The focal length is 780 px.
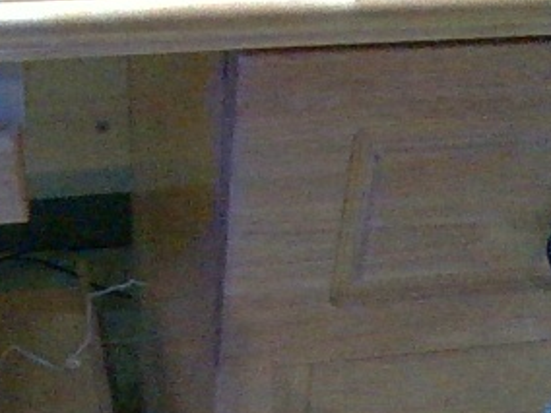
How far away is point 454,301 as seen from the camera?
479 millimetres

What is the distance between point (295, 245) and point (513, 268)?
0.137 meters

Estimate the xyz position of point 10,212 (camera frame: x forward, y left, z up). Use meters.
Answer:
(0.367, 0.130, -0.003)

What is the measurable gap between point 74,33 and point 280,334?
21.7 cm

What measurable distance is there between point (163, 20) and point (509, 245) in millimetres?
245

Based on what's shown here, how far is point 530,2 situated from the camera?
389 millimetres

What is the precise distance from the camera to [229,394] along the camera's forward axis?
47.5 centimetres

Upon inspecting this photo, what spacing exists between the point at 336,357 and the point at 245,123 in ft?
0.570

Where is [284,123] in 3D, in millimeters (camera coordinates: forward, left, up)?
(388, -3, 41)

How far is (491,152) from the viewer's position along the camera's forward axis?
0.430m

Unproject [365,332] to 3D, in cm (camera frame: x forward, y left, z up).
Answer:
(47.5, -5.3, -7.6)

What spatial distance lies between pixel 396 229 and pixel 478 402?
0.536ft

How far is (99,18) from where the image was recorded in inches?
13.10

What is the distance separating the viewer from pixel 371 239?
0.439m

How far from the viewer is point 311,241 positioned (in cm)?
43.0

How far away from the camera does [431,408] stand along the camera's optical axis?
0.524 m

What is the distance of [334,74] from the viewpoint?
1.251ft

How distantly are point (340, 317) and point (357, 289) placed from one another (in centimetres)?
2.1
